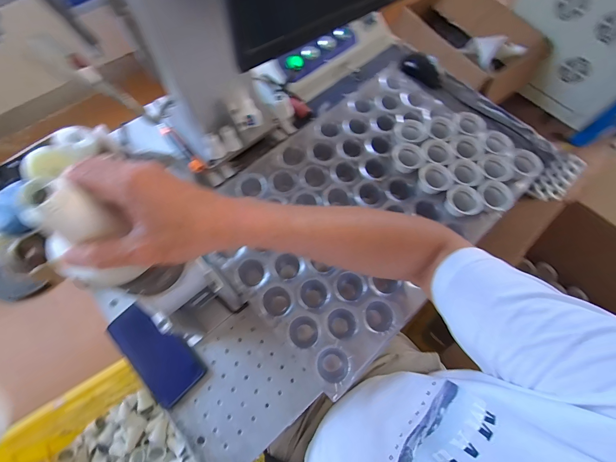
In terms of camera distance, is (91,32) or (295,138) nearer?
(91,32)

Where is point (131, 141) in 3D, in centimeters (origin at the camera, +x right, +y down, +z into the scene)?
(-37.0, -18.7, 61.4)

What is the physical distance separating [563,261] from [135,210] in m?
1.034

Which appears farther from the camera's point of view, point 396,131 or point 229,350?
point 396,131

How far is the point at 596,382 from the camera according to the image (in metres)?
0.202

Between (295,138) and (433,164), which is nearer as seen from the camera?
(433,164)

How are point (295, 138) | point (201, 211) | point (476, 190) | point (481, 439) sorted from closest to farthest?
point (201, 211), point (481, 439), point (476, 190), point (295, 138)

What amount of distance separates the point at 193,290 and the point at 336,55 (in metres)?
0.599

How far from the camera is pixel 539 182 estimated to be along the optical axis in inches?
59.43

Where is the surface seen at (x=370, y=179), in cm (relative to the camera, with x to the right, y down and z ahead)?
(11.1, -9.2, 52.2)

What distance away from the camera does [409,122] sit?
555mm

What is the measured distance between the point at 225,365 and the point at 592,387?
0.423 meters

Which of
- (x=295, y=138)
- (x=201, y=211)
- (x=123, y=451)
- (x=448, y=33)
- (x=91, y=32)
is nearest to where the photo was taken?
(x=201, y=211)

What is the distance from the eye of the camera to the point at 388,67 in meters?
0.647

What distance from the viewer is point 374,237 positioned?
29.1 centimetres

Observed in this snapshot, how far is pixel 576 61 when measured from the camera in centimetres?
139.1

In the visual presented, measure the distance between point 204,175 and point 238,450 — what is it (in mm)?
438

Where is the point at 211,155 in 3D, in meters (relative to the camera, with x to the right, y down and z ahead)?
(-0.175, -0.137, 0.531)

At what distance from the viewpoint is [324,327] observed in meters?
0.429

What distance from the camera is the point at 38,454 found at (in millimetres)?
938

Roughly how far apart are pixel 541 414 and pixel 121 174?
14.17 inches

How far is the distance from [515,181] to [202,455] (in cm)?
68.6

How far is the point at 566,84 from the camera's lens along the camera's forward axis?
147.9 cm
